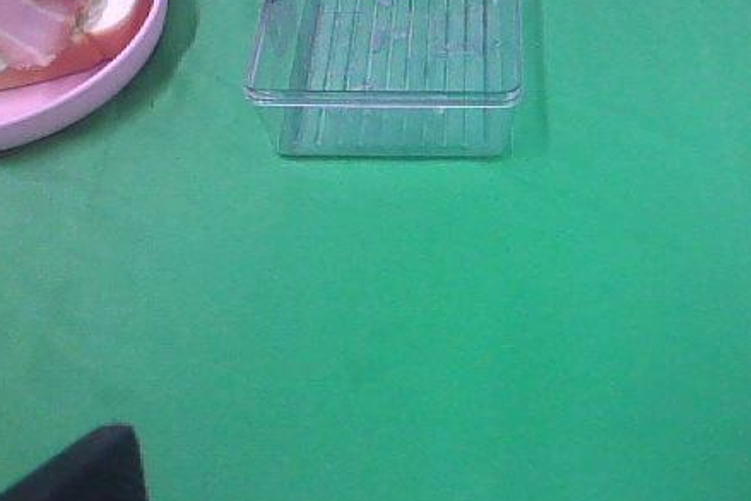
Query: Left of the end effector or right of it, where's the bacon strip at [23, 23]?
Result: left
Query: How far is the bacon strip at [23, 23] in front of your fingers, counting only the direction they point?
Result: 37.6 cm
